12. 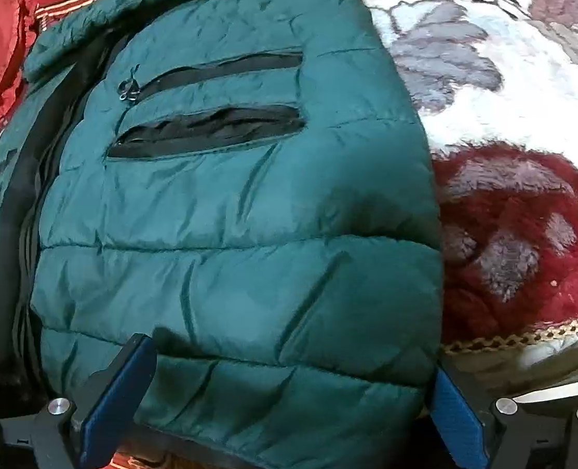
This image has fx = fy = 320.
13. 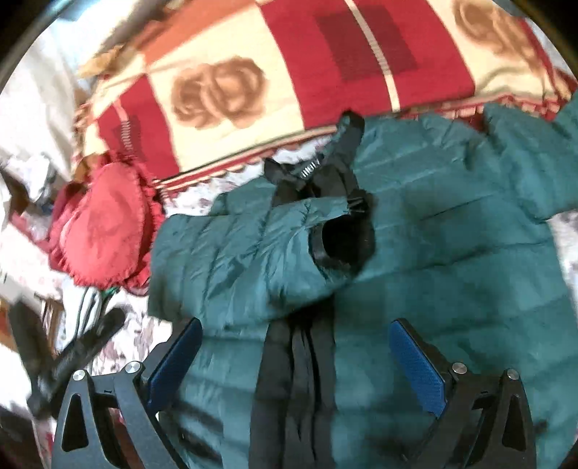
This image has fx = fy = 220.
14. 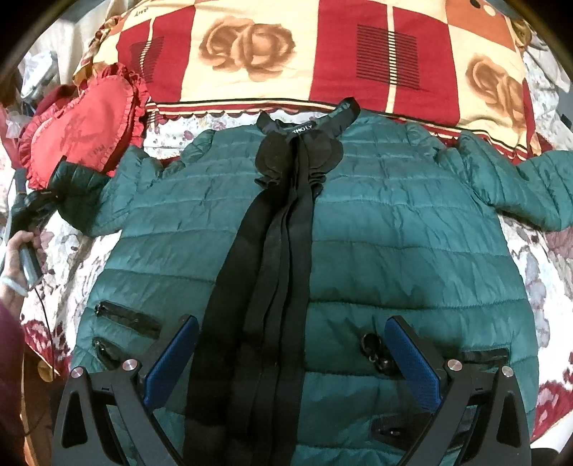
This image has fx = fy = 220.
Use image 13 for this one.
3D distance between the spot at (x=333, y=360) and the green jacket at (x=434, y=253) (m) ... 0.106
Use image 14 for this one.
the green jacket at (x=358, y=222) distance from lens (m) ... 0.170
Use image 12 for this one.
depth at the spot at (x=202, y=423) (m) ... 0.104
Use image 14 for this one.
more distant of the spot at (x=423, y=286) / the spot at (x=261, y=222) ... spot at (x=261, y=222)
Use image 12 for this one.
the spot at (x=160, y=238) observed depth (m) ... 0.125
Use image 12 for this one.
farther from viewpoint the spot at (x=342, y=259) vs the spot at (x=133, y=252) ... spot at (x=133, y=252)
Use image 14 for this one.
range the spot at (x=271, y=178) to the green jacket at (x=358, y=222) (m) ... 0.103
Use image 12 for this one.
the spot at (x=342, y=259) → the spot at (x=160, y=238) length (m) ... 0.075
